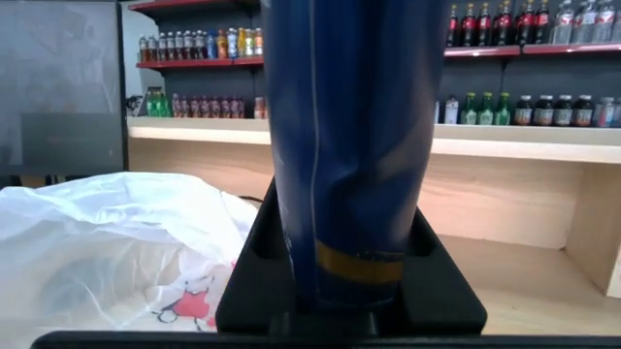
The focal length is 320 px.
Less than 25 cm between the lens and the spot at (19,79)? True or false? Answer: False.
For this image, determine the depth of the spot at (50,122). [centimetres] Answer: 54 cm.
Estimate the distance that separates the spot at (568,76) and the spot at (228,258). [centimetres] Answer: 190 cm.
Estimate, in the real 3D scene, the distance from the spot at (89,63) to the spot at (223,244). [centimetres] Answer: 41 cm.
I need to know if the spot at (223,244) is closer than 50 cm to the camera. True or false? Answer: True.
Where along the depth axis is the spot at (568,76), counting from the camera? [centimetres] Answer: 154 cm.
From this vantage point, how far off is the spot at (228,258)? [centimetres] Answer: 36 cm.
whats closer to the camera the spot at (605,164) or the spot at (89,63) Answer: The spot at (605,164).
